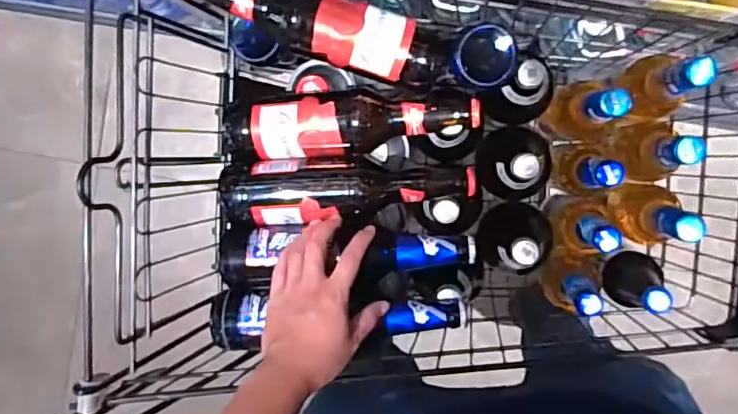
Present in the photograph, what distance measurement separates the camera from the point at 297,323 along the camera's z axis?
0.517m

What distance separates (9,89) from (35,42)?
122mm

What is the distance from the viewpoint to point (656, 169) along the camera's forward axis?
2.040ft

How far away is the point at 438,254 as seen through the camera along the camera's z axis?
58.0 centimetres

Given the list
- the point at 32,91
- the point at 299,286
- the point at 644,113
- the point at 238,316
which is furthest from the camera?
the point at 32,91

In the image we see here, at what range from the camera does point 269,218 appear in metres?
0.591

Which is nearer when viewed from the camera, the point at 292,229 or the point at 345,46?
the point at 345,46

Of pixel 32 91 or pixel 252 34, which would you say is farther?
pixel 32 91

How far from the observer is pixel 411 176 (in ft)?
2.089

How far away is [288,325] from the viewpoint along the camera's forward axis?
0.519 meters

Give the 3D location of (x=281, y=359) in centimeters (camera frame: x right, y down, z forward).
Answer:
(-7.7, 13.1, 49.5)

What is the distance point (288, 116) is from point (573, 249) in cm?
37.3

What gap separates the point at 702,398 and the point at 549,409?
94.3cm

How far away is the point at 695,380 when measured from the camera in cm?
124.4

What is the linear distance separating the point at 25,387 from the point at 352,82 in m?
1.245

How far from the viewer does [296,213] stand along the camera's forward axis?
587 millimetres

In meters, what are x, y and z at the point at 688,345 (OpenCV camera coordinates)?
(0.318, 0.138, 0.594)

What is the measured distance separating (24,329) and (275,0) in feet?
3.987

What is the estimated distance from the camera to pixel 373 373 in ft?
1.905

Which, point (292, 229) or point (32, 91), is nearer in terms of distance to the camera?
point (292, 229)

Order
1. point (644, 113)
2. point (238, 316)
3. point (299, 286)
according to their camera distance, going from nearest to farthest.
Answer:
point (299, 286) < point (238, 316) < point (644, 113)

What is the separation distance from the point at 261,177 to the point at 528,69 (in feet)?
0.964

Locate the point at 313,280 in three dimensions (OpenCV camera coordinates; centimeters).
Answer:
(-5.3, 6.9, 53.8)
